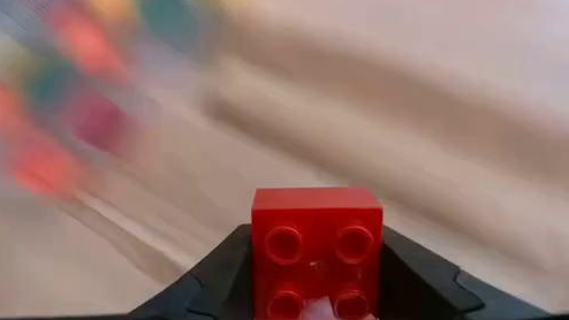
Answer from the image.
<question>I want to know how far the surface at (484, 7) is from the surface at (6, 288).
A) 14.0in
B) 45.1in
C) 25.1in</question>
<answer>A</answer>
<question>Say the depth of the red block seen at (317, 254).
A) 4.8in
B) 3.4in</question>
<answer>B</answer>
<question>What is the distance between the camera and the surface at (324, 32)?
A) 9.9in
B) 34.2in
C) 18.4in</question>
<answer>A</answer>
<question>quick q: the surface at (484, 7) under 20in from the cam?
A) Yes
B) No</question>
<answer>A</answer>
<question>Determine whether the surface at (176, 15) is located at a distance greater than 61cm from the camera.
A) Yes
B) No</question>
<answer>B</answer>
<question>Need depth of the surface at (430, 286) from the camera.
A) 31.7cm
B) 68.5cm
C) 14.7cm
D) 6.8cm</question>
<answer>D</answer>
